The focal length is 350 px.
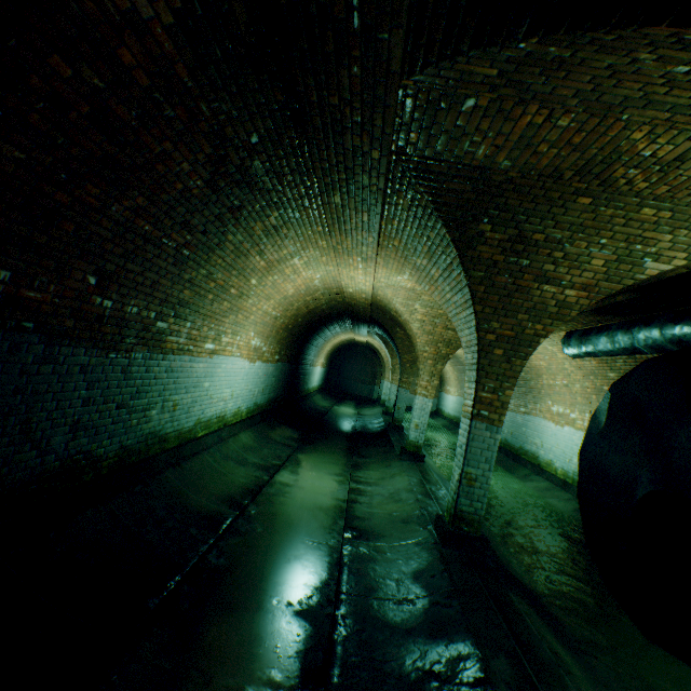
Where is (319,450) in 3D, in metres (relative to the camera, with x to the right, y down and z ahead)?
(-0.81, 3.23, 10.59)

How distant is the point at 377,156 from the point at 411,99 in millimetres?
666

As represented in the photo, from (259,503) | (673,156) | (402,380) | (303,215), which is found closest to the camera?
(673,156)

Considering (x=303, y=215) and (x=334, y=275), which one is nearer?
(x=303, y=215)

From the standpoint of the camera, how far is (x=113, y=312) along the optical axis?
3848 millimetres

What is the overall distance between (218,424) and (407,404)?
23820mm

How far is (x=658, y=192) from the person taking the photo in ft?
10.6

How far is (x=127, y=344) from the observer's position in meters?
4.21

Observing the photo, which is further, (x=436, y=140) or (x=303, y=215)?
(x=303, y=215)

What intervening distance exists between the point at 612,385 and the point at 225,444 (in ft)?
25.3

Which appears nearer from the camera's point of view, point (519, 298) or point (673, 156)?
point (673, 156)

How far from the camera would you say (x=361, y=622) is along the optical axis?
11.6 ft

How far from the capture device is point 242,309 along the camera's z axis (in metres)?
7.20

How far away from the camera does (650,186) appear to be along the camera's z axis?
3.16 metres

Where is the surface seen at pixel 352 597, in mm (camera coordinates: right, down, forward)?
(79, 2847, 3902)

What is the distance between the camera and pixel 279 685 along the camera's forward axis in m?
2.83

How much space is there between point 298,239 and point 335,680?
223 inches

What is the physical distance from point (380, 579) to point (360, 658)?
49.5 inches

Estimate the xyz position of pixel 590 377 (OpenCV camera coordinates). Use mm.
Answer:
(6918, 901, 9773)

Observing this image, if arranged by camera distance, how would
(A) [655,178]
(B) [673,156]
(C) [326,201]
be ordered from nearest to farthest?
1. (B) [673,156]
2. (A) [655,178]
3. (C) [326,201]

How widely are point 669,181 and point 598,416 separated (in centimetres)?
334

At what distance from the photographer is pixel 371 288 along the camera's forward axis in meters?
8.74

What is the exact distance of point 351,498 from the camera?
6918 mm
